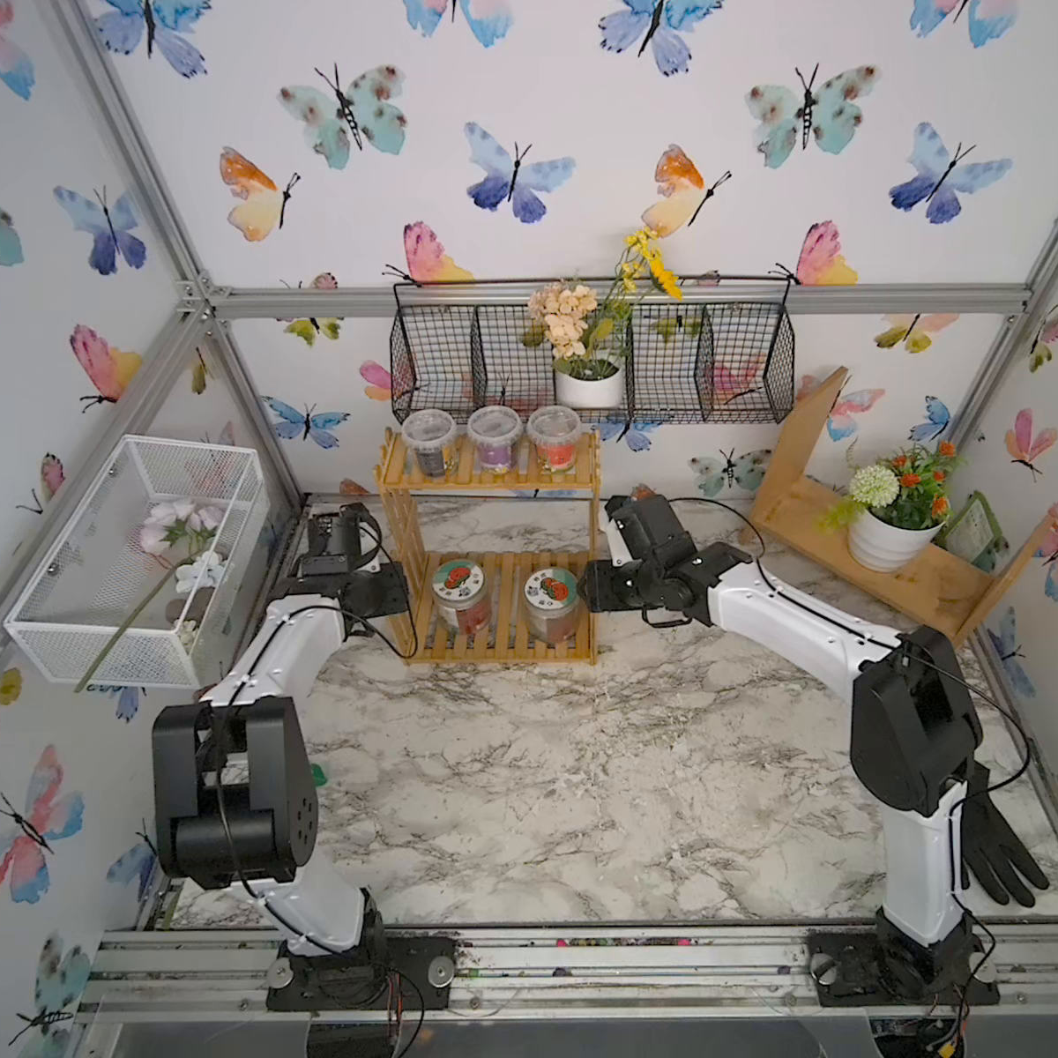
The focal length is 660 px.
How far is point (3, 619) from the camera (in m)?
0.584
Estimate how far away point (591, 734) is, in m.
0.940
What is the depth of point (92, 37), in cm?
72.4
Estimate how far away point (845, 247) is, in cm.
92.6
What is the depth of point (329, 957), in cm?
63.5
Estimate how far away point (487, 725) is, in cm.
95.4
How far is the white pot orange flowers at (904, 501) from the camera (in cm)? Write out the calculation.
Physical size ~ 14.0 cm
Endpoints: (869, 466), (938, 536)
Apparent size = sqrt((938 - 869)**2 + (536 - 466)**2) = 98 px
Distance from the camera = focal length * physical size / apparent size = 660 * 14.0 / 98 = 94.3 cm
